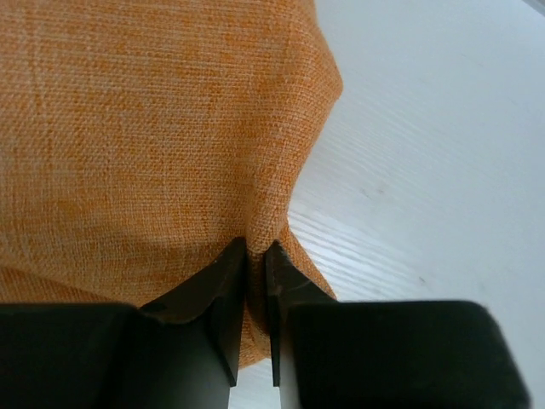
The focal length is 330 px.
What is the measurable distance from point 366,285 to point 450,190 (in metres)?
0.080

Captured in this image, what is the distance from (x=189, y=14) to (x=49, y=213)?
0.101 meters

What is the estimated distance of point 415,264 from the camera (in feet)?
0.633

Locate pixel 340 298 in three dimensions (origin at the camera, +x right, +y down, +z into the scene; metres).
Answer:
(0.035, 0.048, 0.180)

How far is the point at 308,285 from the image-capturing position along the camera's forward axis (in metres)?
0.091

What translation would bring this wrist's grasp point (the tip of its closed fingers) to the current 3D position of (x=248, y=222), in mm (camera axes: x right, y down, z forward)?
(-5, -11, -9)

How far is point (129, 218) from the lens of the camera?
14.0 cm

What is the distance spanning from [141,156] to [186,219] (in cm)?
3.3

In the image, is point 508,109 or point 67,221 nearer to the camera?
point 67,221

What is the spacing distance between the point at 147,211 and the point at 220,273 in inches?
2.37

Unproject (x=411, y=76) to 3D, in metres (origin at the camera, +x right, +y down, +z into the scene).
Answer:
(0.083, -0.080, 0.200)

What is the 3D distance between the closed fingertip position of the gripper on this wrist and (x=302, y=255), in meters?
0.024

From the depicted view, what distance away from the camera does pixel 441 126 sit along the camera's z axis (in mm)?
203

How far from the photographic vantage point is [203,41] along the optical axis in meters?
0.143

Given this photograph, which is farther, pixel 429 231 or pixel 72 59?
pixel 429 231

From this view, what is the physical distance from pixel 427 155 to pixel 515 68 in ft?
0.326

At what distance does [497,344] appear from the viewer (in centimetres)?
3.2

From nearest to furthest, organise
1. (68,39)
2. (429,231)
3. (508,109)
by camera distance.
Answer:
(68,39) < (429,231) < (508,109)

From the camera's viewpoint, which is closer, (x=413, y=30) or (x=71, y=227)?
(x=71, y=227)

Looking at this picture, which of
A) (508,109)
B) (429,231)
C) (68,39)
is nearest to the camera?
(68,39)

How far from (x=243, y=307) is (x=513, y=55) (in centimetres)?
24.6

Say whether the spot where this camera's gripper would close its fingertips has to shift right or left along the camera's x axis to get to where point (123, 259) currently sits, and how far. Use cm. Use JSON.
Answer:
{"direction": "left", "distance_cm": 5.8}

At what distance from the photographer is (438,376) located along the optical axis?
3.0cm

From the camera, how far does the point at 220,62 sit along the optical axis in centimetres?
14.5

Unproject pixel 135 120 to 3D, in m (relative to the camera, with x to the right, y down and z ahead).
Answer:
(-0.058, -0.037, 0.139)

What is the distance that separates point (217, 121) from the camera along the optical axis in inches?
5.77

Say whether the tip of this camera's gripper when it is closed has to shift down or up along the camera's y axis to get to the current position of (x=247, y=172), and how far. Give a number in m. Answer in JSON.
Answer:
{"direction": "up", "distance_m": 0.032}
